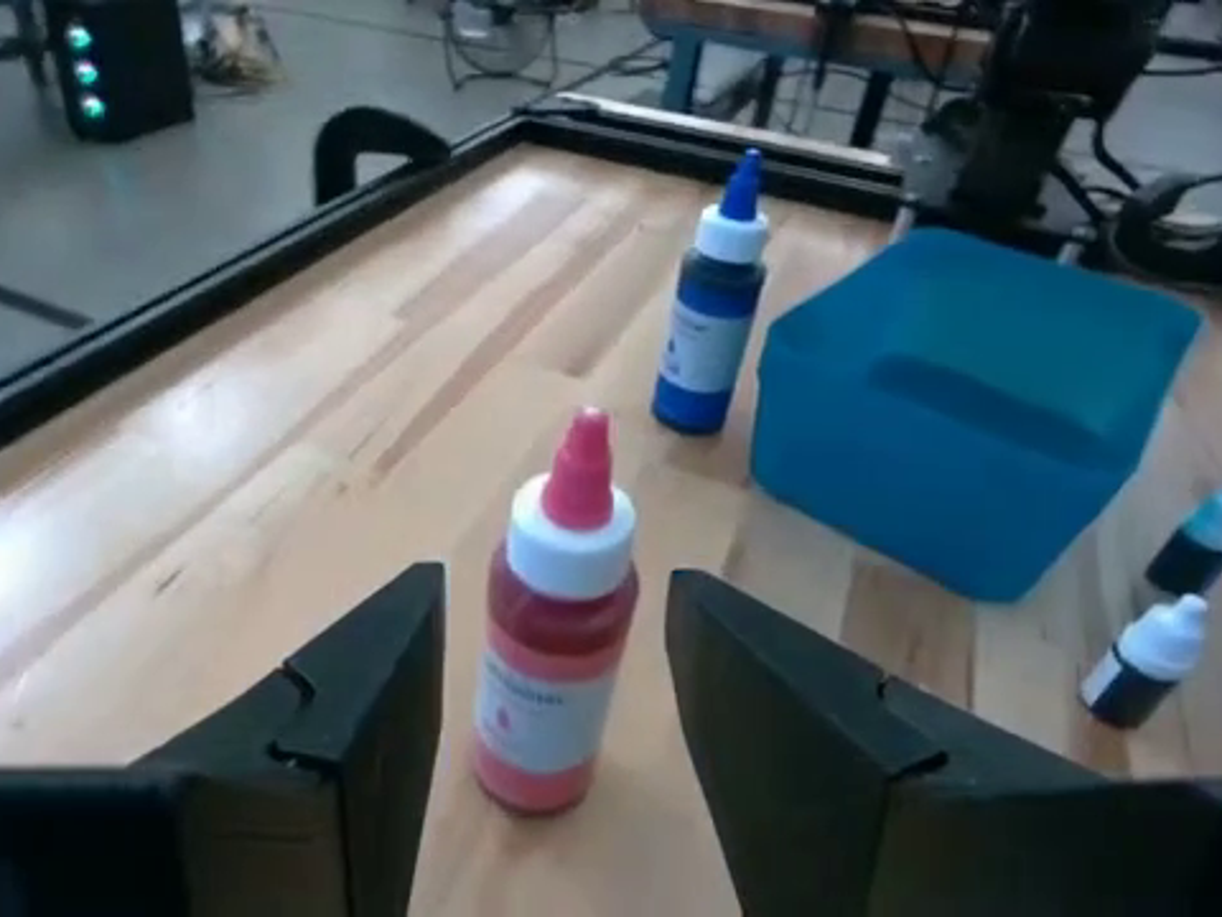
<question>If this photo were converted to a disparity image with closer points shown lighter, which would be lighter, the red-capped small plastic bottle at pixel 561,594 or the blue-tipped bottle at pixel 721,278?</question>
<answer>the red-capped small plastic bottle</answer>
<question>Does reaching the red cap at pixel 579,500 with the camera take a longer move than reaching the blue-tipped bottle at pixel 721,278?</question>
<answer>no</answer>
